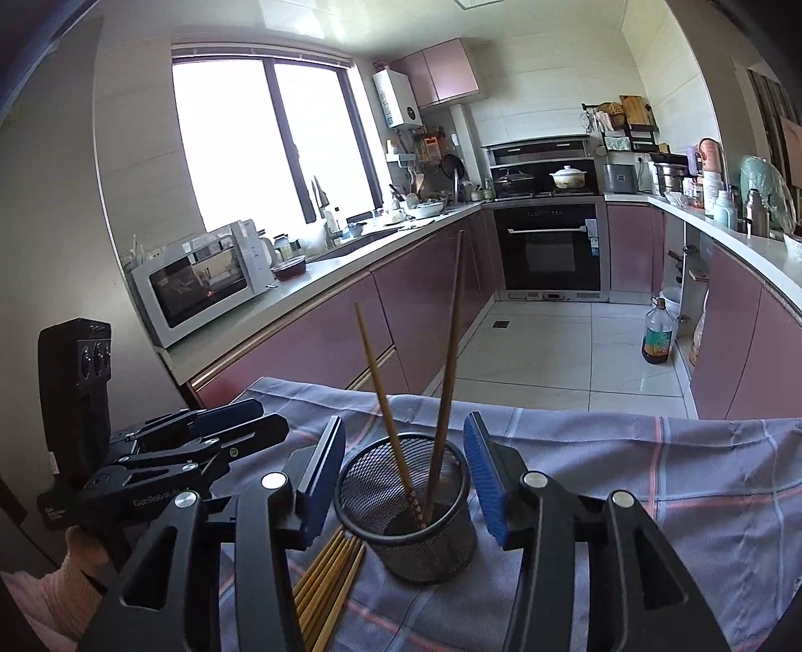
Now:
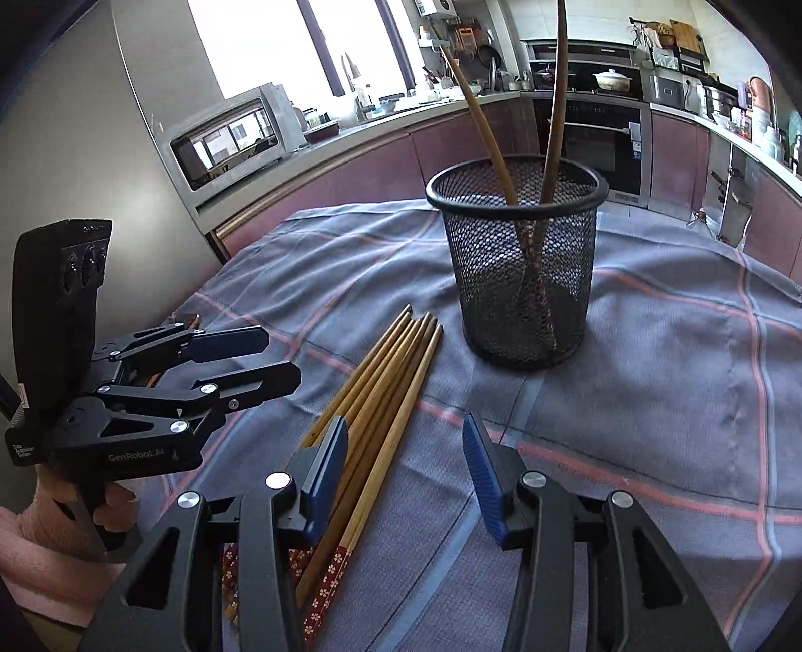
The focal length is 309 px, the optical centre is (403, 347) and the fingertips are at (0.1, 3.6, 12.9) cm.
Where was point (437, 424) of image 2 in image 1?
[358, 617]
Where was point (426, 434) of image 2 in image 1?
[351, 623]
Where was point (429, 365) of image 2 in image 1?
[355, 575]
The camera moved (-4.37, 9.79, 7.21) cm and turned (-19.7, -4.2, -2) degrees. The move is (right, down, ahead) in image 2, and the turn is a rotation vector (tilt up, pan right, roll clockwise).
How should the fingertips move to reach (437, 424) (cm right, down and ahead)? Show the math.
Same point in image 1: (358, 617)
Lens distortion: too large to triangulate
Depth ≈ 15.6 cm
Right of the camera = (x - centre x) * depth / focal length = (437 - 403) * 15.6 / 309 = 1.7 cm
Down from the camera = (y - centre y) * depth / focal length = (424 - 347) * 15.6 / 309 = 3.9 cm
Offset = (right, down, depth) - fingertips = (1.7, 3.9, 15.6) - (0.1, 3.6, 12.9) = (1.6, 0.3, 2.7) cm
Between the fingers? no
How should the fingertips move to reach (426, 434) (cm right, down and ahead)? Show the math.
Same point in image 1: (351, 623)
Lens distortion: too large to triangulate
Depth ≈ 15.4 cm
Right of the camera ≈ 1.2 cm
Down from the camera ≈ 4.5 cm
Offset = (right, down, depth) - fingertips = (1.2, 4.5, 15.4) - (0.1, 3.6, 12.9) = (1.1, 0.9, 2.5) cm
Between the fingers? no
